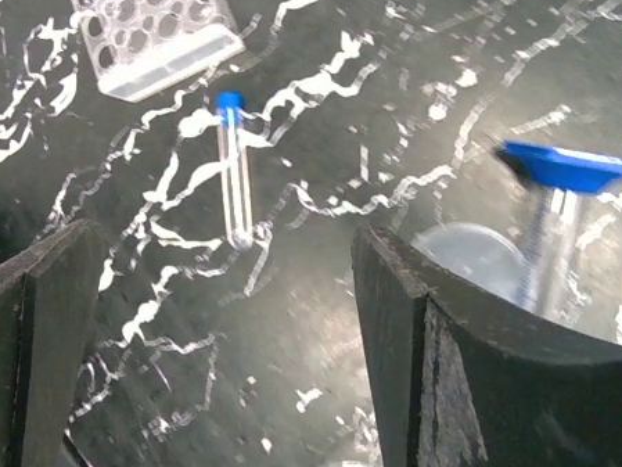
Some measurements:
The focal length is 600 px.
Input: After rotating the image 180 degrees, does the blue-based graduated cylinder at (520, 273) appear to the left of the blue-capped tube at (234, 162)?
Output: yes
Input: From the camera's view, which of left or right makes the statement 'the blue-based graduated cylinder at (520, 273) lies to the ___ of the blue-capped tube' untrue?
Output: left
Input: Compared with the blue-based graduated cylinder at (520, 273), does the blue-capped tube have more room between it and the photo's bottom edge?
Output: yes
